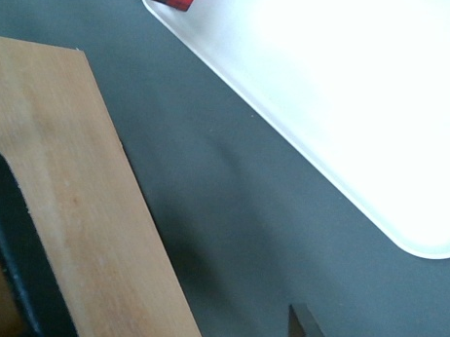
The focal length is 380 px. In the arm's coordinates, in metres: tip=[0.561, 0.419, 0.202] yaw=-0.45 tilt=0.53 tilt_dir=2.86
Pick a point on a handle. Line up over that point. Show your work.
Handle: pixel (4, 231)
Going straight down, the gripper lands at: (174, 311)
Error right in the image ≈ -0.023 m
Error up in the image ≈ 0.048 m
Image right, in the arm's axes = (cos(yaw), sin(yaw)) = (cos(-0.45), sin(-0.45)) = (0.900, -0.435)
Image up, in the arm's axes = (-sin(yaw), cos(yaw)) = (0.435, 0.900)
Move = error right · image right + error up · image up = -0.023 · (0.900, -0.435) + 0.048 · (0.435, 0.900) = (0.000, 0.053) m
Goal = tip + move = (0.561, 0.419) + (0.000, 0.053) = (0.561, 0.472) m
Length of the move = √(0.000² + 0.053²) = 0.053 m
Lined up already (within 0.02 m)? 0.053 ≥ 0.02, so no
